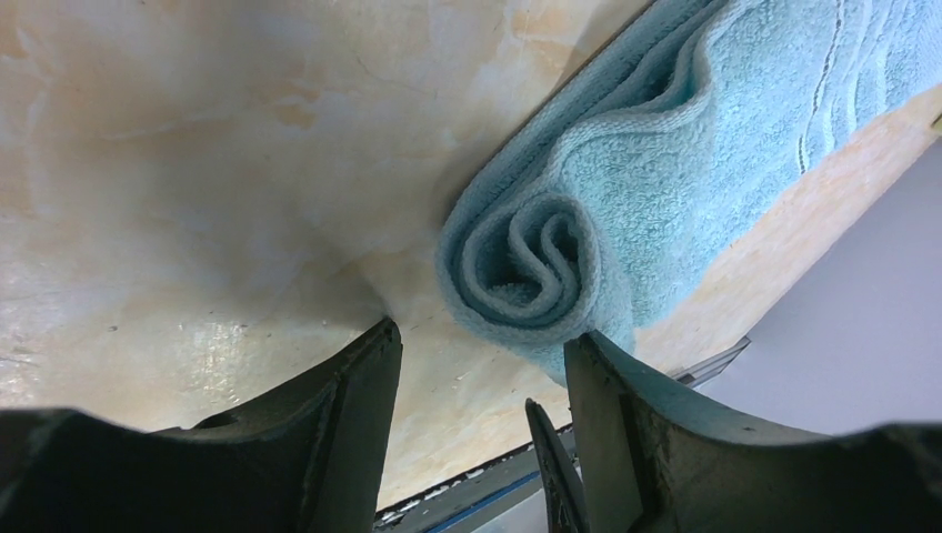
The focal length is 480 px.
I need to know whether the light blue towel at [734, 86] is less than 6.2 centimeters from the hand's fingertips. No.
